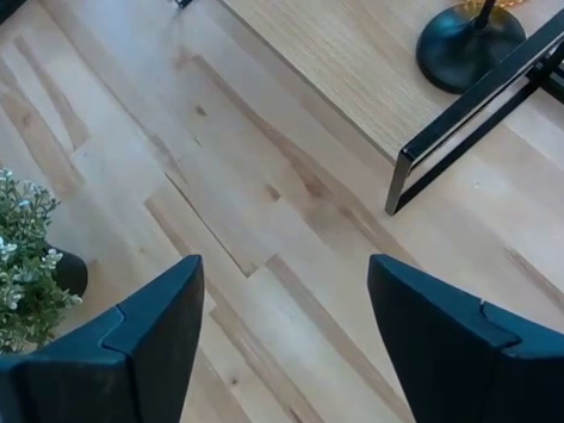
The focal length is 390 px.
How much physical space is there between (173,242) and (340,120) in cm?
23.9

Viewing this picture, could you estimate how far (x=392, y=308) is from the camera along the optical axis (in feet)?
0.309

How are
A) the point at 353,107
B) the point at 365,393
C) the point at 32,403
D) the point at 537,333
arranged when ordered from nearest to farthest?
the point at 32,403 < the point at 537,333 < the point at 353,107 < the point at 365,393

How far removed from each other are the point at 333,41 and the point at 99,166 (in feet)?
1.131

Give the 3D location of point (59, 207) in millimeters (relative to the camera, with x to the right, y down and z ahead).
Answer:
(-293, -5, 491)

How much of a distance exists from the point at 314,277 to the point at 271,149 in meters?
0.155

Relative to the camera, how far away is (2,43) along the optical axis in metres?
0.578

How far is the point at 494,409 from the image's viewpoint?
6.3 centimetres

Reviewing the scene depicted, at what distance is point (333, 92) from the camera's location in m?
0.295

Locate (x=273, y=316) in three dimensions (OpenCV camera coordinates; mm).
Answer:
(-9, 110, 409)

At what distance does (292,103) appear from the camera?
18.20 inches

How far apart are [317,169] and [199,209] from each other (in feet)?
0.474

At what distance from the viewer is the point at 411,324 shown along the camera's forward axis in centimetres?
8.6

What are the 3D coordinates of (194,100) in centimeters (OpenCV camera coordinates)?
(-11.2, -14.1, 48.9)

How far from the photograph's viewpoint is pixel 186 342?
0.086 m

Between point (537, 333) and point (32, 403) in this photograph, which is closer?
point (32, 403)

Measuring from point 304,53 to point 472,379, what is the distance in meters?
0.286

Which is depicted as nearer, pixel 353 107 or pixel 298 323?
pixel 353 107

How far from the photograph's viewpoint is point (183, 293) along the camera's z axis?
0.081 m

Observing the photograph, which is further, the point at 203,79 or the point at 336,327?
the point at 203,79

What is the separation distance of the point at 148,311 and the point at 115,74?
539 mm

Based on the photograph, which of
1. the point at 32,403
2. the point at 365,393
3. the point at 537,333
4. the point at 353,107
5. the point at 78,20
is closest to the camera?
the point at 32,403

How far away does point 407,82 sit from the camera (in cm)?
28.3
